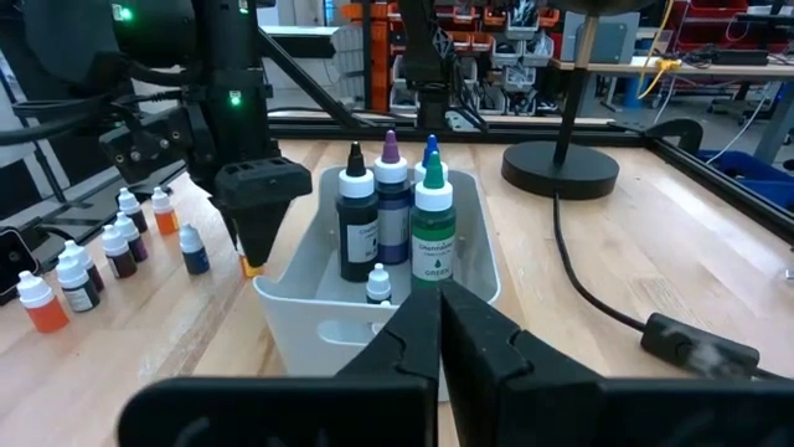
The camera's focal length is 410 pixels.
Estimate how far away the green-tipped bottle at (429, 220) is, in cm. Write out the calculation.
Actual size ≈ 3.3 cm
Endpoints: (411, 220), (455, 220)
Apparent size = 455 - 411 = 44 px
Depth = focal length * actual size / apparent size = 410 * 3.3 / 44 = 30.8 cm
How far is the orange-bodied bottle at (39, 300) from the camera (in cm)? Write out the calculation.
Actual size ≈ 4.9 cm
Endpoints: (22, 272), (56, 329)
Apparent size = sqrt((56 - 22)^2 + (329 - 272)^2) = 66 px
Depth = focal length * actual size / apparent size = 410 * 4.9 / 66 = 30.4 cm
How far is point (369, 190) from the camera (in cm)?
31.3
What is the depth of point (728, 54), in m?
2.109
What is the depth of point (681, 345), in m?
0.268
